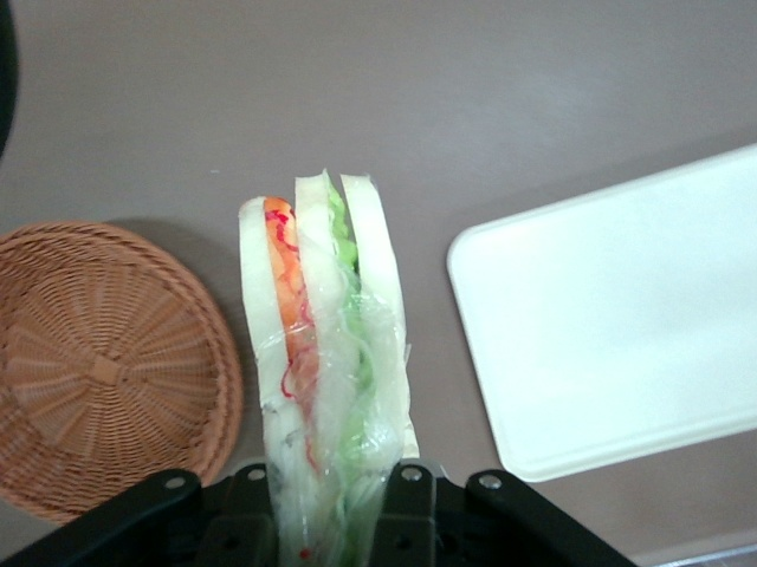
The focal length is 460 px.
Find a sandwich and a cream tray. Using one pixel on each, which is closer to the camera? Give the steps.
Sandwich: pixel (322, 354), depth ≈ 12.5 cm
Cream tray: pixel (615, 319), depth ≈ 44.2 cm
Comparison: 12.5 < 44.2
Answer: sandwich
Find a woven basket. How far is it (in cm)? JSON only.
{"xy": [102, 367], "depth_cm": 44.9}
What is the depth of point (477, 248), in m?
0.43
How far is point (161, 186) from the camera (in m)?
0.44
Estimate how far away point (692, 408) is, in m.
0.46
